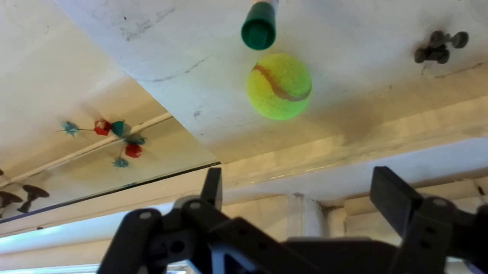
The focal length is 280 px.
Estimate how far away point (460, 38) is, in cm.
22.6
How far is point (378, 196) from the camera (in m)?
0.152
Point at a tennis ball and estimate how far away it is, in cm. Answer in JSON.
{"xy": [278, 79], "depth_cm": 24.2}
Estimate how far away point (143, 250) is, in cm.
8.9
